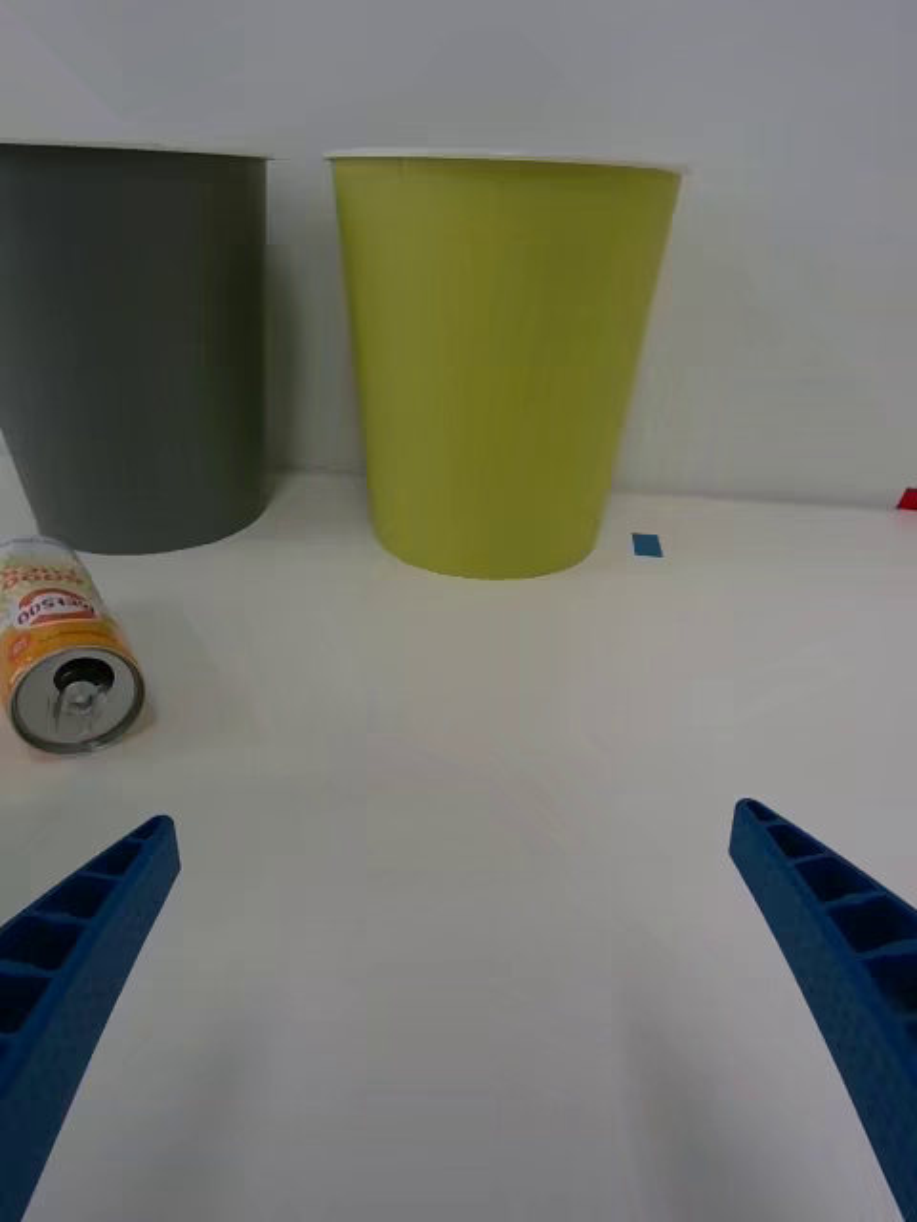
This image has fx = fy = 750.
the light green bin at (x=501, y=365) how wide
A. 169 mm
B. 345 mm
A. 169 mm
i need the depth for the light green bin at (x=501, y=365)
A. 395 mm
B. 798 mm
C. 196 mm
A. 395 mm
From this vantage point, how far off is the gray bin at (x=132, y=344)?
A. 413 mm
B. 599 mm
A. 413 mm
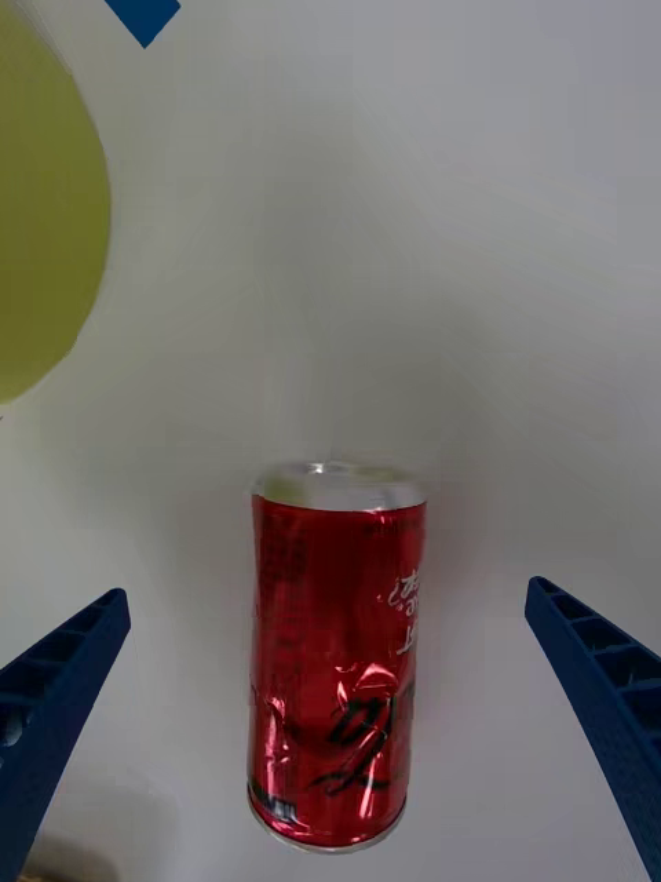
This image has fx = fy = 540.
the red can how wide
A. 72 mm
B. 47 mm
B. 47 mm
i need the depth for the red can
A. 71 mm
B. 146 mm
B. 146 mm
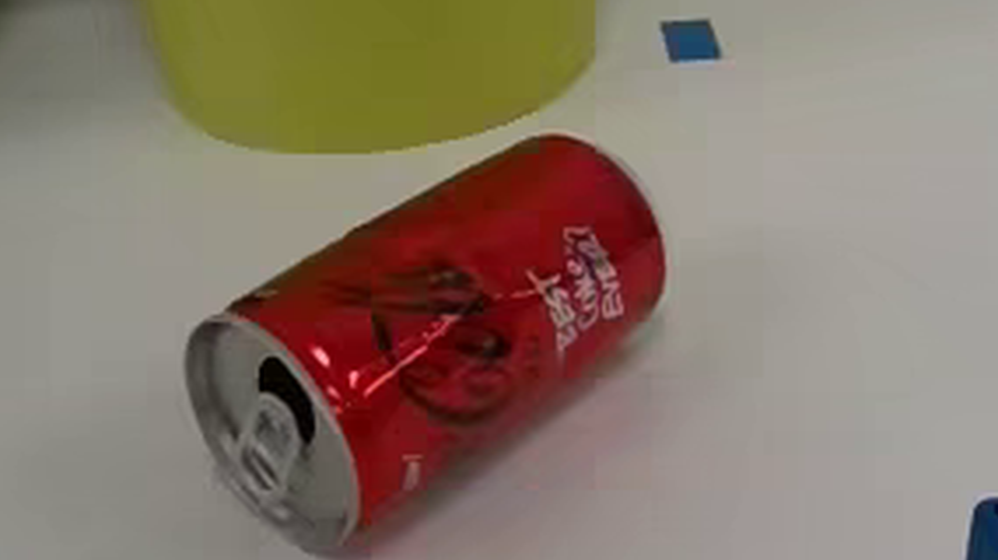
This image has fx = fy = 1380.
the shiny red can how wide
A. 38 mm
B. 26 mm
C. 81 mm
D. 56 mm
D. 56 mm
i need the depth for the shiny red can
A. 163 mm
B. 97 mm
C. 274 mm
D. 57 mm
C. 274 mm
